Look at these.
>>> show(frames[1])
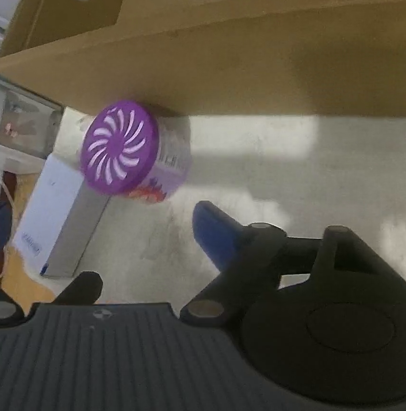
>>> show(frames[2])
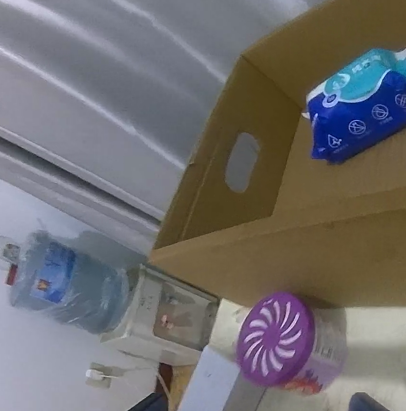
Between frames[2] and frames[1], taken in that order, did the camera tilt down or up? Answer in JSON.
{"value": "down"}
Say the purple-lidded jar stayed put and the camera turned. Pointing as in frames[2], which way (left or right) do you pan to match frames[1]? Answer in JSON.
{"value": "right"}
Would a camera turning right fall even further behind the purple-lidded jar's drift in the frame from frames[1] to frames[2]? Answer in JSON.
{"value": "no"}
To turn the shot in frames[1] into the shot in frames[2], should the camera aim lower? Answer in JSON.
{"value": "no"}
